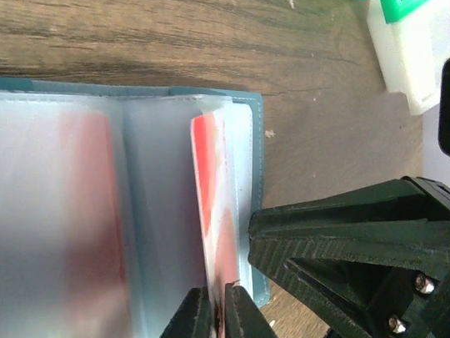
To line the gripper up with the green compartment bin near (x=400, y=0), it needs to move 0.129 m right.
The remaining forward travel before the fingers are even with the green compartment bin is 0.190 m.
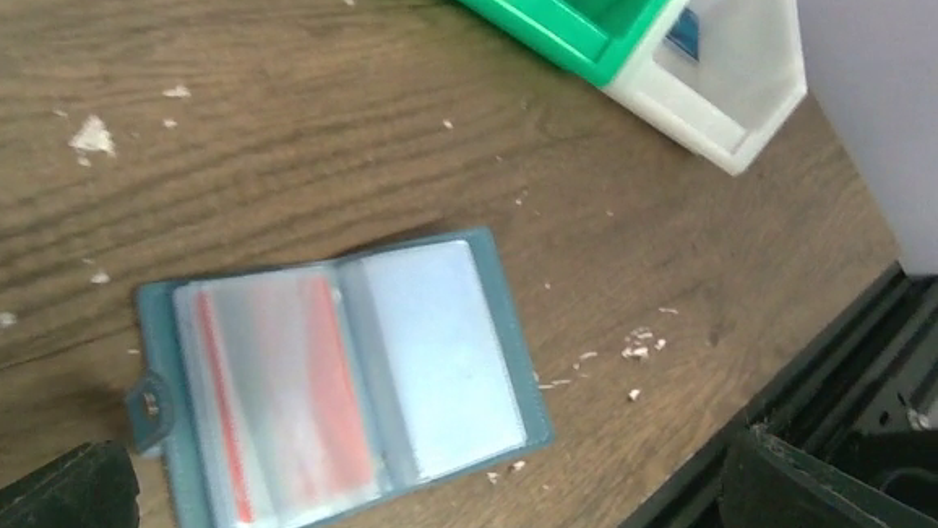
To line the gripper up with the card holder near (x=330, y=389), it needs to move 0.038 m left.
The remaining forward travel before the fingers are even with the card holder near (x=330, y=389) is 0.132 m.
